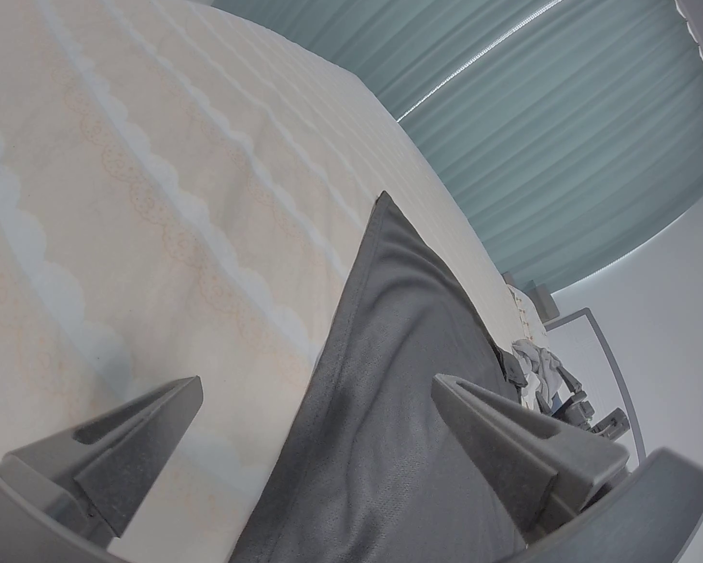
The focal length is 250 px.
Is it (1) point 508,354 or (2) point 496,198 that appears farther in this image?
(2) point 496,198

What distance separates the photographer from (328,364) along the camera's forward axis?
5.75 inches

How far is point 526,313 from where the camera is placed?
1301mm

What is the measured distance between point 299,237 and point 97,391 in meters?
0.149

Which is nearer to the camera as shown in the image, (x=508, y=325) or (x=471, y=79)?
(x=508, y=325)

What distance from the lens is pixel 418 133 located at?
1370 millimetres

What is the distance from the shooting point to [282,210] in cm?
17.5

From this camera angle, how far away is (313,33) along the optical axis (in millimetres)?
1125

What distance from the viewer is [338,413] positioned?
134mm

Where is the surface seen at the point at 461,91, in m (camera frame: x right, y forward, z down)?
(0.676, 1.168, -1.069)

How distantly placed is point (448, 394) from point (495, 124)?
1698 millimetres

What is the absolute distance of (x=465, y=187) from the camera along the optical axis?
4.898 ft

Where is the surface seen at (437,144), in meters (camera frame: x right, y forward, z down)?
(0.551, 1.383, -0.822)

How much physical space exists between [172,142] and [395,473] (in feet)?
0.836

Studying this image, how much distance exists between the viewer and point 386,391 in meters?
0.172

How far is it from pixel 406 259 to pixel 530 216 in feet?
5.561

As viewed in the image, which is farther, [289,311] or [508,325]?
[508,325]

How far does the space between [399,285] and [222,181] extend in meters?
0.187

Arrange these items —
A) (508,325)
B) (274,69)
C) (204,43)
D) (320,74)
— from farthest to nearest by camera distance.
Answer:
(508,325) > (320,74) > (274,69) > (204,43)

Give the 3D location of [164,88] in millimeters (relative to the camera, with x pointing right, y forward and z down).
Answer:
(-136, 121, -144)

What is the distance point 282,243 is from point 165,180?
8.3 centimetres

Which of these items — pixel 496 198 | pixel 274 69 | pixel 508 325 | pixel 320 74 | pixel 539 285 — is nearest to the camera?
pixel 274 69

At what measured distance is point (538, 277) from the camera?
175.3 cm
